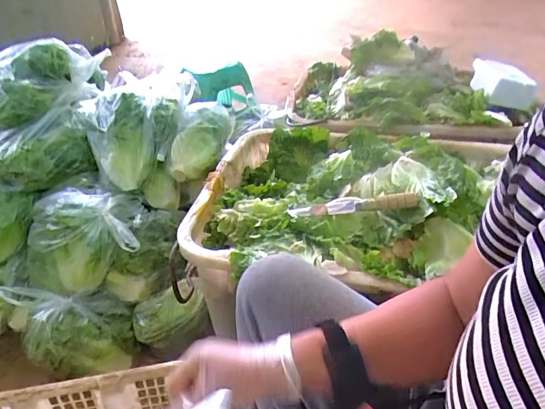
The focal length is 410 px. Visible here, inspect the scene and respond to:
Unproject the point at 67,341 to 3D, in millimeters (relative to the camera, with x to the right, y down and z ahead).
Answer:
(-389, 259, 774)

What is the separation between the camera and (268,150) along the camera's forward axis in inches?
37.86

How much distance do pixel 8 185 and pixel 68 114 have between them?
219 millimetres

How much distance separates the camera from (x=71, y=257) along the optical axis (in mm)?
827

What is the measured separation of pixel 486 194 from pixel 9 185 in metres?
0.951

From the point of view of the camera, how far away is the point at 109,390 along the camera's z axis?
57.4 cm

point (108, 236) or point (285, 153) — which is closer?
point (108, 236)

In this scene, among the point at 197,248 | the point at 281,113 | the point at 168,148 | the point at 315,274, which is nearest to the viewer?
the point at 315,274

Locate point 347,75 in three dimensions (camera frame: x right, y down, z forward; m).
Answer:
(0.226, -0.389, 1.226)

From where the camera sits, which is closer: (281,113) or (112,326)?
(112,326)

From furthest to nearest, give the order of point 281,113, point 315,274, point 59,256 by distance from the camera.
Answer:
point 281,113 > point 59,256 > point 315,274

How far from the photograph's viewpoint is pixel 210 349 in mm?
417

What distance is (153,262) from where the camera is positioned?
0.824 m

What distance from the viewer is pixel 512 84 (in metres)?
0.968

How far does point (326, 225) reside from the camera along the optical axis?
0.641 metres

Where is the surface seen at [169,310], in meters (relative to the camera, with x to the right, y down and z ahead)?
(-0.202, 0.207, 0.800)

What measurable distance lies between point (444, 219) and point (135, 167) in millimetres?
652

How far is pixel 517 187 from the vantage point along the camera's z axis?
26.8cm

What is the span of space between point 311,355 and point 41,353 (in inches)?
24.18

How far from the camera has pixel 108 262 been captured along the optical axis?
0.834 meters

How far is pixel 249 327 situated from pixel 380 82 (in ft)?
2.569

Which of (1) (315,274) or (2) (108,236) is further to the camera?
(2) (108,236)

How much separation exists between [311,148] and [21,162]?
0.627 meters
